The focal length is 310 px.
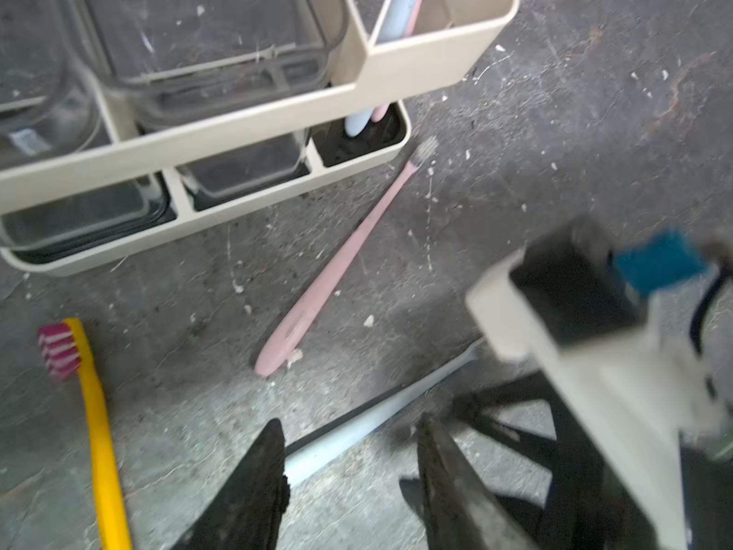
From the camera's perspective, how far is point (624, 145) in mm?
298

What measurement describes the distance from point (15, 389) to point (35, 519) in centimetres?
5.9

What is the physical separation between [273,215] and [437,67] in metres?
0.120

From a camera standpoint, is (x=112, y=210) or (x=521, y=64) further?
(x=521, y=64)

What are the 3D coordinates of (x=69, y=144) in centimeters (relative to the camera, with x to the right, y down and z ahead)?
(-8.3, -3.4, 8.1)

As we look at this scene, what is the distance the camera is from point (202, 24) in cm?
18.8

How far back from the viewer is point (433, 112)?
9.29 inches

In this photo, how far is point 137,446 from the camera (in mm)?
160

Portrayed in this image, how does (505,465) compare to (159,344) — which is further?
(505,465)

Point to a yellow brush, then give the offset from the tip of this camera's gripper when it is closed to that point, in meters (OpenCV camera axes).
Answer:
(97,409), offset (-0.131, 0.016, 0.054)

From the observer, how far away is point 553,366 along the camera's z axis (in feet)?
0.340

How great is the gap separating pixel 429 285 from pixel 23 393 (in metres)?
0.232

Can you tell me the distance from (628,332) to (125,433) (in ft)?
0.726

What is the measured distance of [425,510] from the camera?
0.091 meters

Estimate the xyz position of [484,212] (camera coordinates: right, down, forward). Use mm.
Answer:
(91, -46, 242)

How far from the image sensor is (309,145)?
0.612 ft

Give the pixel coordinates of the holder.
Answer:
[413,67]

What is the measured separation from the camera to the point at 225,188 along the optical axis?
0.167m

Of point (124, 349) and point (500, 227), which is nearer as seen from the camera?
point (124, 349)

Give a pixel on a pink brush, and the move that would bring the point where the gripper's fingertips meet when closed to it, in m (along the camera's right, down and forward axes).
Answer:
(342, 257), offset (-0.012, -0.058, 0.105)
